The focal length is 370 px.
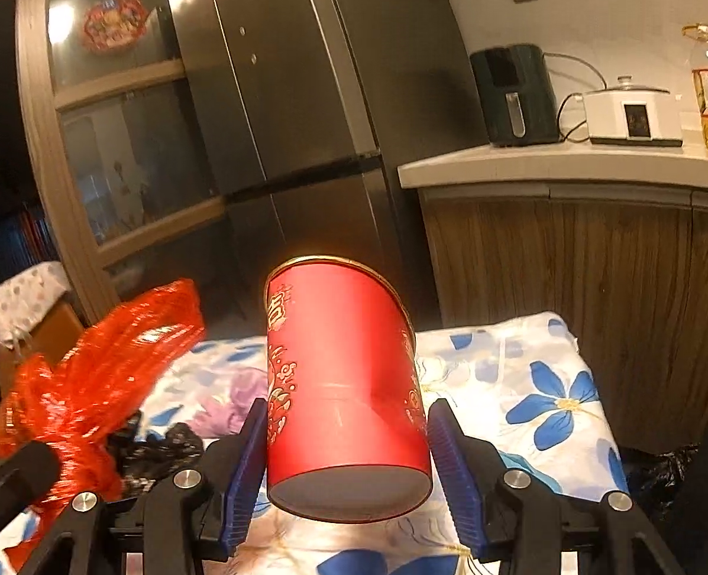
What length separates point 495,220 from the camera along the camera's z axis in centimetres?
72.6

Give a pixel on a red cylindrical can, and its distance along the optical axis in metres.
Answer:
[344, 390], 0.100 metres

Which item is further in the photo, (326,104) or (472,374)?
(326,104)

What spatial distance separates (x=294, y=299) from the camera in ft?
0.42

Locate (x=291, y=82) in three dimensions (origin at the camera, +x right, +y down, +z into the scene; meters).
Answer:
(-0.145, -0.488, 0.760)

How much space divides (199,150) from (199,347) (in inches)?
40.48

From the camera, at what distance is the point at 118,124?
39.54 inches

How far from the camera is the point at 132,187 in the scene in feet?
3.56

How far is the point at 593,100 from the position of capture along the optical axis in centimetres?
65.3

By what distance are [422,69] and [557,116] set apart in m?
0.40

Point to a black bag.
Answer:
(655, 473)

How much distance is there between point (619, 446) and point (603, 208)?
0.59 meters

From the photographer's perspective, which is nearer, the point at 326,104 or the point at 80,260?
the point at 326,104

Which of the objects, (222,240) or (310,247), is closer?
(310,247)

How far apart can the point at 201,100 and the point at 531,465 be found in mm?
1306

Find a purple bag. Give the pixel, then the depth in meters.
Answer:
[235, 402], 0.296 meters

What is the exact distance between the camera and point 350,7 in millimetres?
674

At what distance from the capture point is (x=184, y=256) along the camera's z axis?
1228 mm

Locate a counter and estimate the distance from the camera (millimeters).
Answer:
[619, 171], 489 millimeters

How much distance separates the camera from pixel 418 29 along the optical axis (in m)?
0.85

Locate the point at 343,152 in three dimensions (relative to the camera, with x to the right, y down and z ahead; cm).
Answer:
(-2.3, -29.5, 76.3)
